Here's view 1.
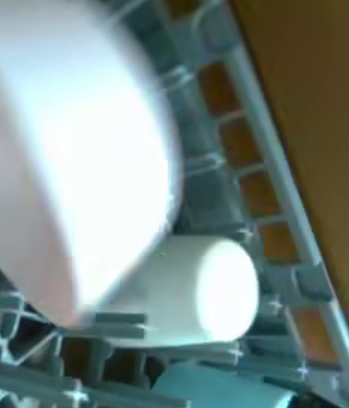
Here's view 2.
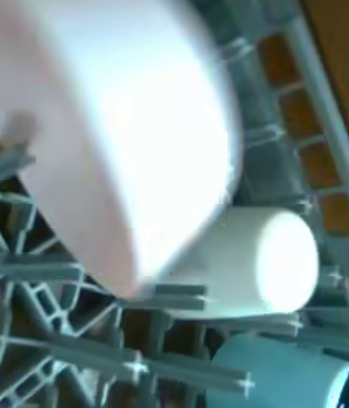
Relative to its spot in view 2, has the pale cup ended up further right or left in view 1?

left

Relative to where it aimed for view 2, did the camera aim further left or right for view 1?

right

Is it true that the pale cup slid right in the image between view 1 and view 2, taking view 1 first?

yes

